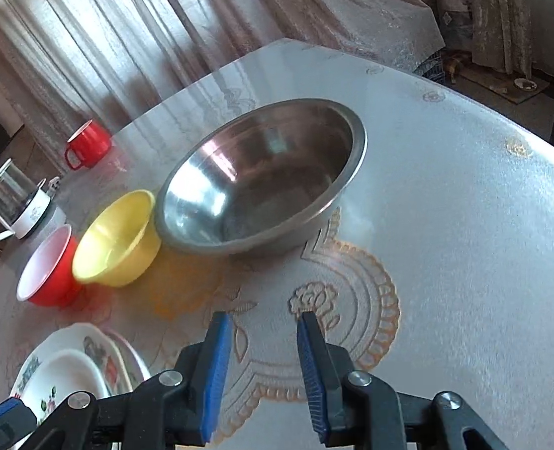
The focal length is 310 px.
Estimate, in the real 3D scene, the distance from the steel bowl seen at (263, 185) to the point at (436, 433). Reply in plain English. That's roughly 0.243 metres.
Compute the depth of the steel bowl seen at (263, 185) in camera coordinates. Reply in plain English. Depth: 0.275 metres.
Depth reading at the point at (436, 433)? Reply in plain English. Maybe 0.054 metres.
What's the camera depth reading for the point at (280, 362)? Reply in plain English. It's roughly 0.169 metres from the lens.
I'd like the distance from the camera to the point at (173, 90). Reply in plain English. It's roughly 1.571 metres from the lens.
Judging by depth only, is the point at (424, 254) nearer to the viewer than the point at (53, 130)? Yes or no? Yes
